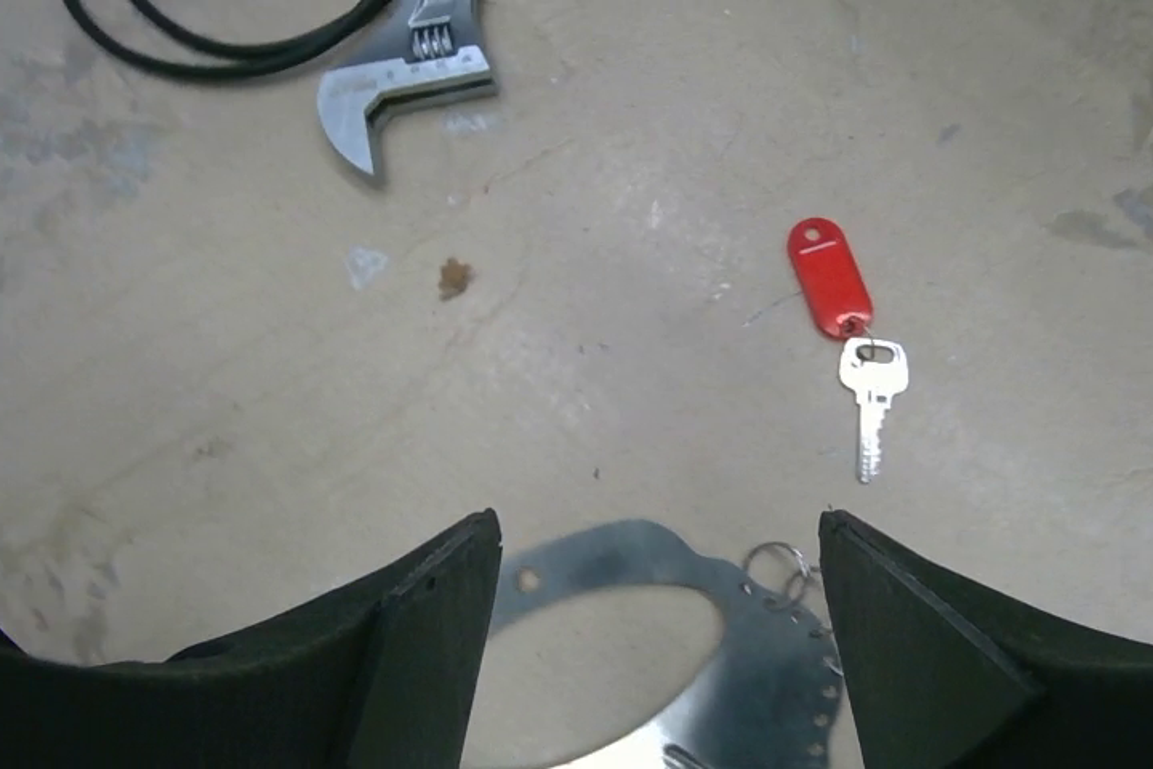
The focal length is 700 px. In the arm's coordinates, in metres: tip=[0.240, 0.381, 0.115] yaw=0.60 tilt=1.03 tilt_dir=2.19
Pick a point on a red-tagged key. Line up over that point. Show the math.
Red-tagged key: at (831, 281)
Going straight down, the gripper lands at: (669, 580)
Offset right in the image ≈ 0.062 m
Offset up in the image ≈ 0.109 m
Image right, in the arm's axes = (cos(yaw), sin(yaw)) = (cos(0.60), sin(0.60)) = (0.825, 0.565)
Image up, in the arm's axes = (-sin(yaw), cos(yaw)) = (-0.565, 0.825)
Move = offset right · image right + offset up · image up = 0.062 · (0.825, 0.565) + 0.109 · (-0.565, 0.825) = (-0.010, 0.125) m
Target = tip + move = (0.240, 0.381) + (-0.010, 0.125) = (0.230, 0.506) m
Distance to move = √((-0.010)² + 0.125²) = 0.125 m
Lined up to begin with (within 0.02 m)? 0.125 ≥ 0.02, so no
